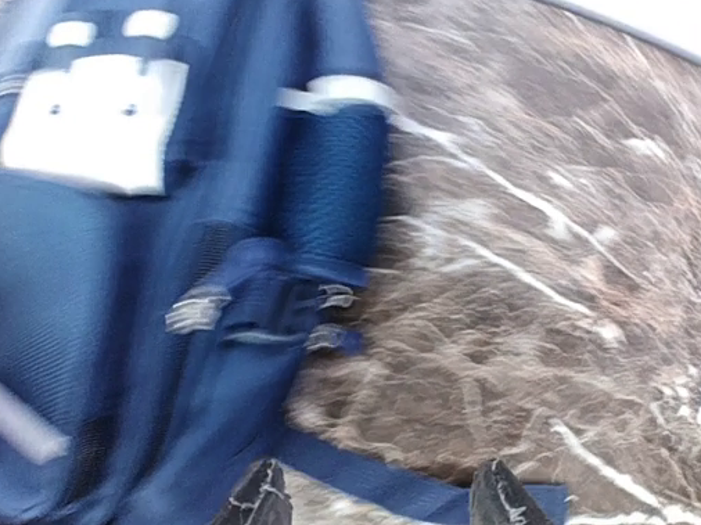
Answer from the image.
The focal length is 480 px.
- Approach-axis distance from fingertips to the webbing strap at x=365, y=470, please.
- Roughly 90 mm.
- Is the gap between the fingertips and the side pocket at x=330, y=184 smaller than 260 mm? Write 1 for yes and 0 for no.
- 1
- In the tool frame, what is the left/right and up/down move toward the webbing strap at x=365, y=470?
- 8 mm left, 109 mm down.
